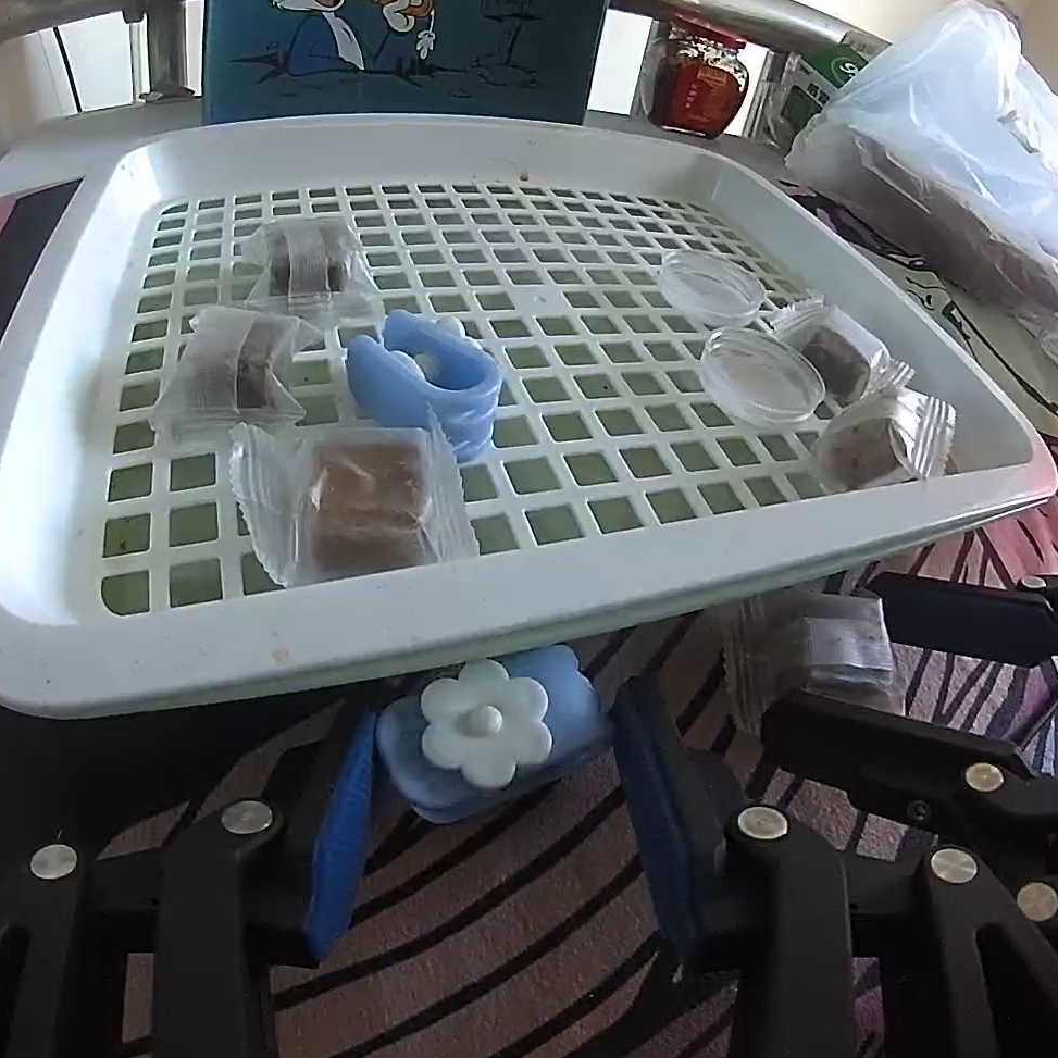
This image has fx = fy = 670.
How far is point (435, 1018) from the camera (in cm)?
8.8
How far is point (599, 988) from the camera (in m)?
0.10
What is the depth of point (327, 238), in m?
0.18
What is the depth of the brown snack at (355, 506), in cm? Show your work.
Physical size: about 2.3 cm
Edge pixels: (304, 513), (428, 498)
Size in pixels = sqrt((428 - 304)^2 + (513 - 498)^2) = 125 px
Distance = focal length * physical size / size in pixels = 670 * 2.3 / 125 = 12.3 cm
